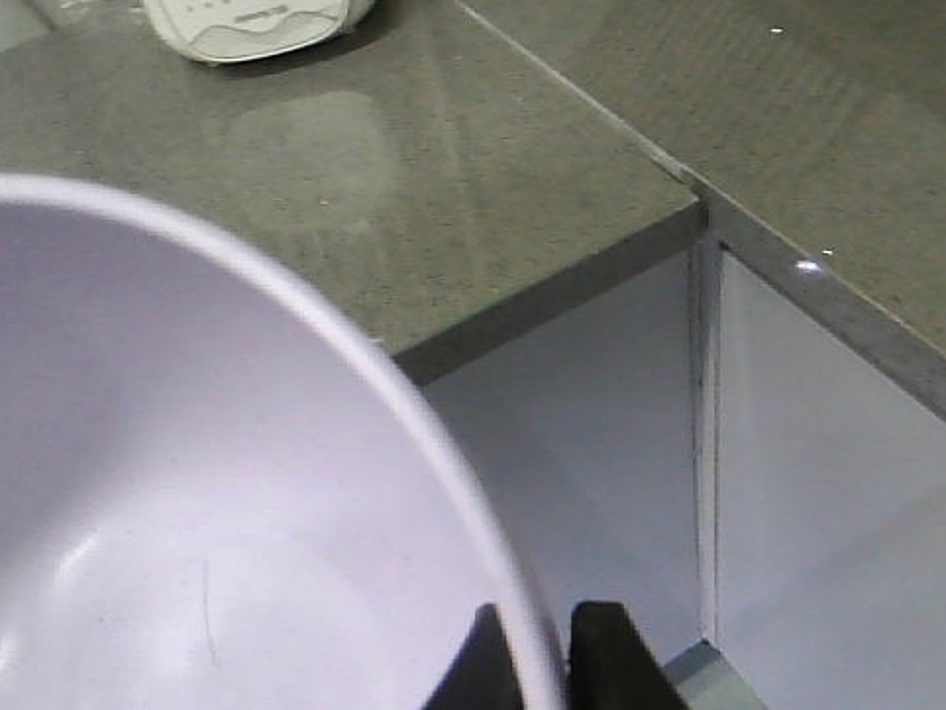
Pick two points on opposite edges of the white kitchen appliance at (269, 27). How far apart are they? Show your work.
Actual size ≈ 15.8 cm
Edges: (156, 27), (350, 27)
Size in pixels = 350 − 156 = 194 px
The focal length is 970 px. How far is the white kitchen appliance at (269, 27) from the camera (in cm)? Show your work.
Distance = focal length × actual size / size in pixels = 970 × 15.8 / 194 = 79.0 cm
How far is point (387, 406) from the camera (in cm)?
13.9
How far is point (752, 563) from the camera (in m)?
0.903
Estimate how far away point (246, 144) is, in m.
0.779
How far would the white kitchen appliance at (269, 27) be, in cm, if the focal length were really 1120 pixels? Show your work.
Distance = focal length × actual size / size in pixels = 1120 × 15.8 / 194 = 91.2 cm
